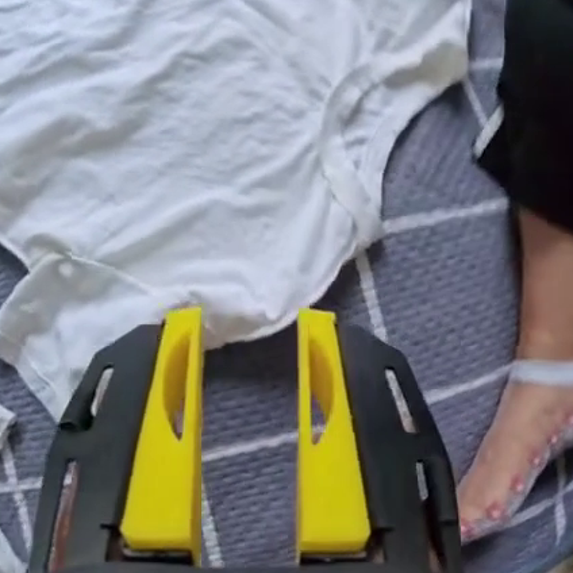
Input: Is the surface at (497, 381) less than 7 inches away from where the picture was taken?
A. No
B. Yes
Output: A.
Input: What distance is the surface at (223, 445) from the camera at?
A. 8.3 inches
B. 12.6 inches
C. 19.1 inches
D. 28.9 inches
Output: B.
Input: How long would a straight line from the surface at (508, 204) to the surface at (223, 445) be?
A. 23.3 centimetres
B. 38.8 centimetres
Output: B.
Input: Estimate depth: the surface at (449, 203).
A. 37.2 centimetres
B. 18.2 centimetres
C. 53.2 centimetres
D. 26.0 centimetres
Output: A.
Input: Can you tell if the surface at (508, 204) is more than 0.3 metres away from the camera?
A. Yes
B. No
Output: A.
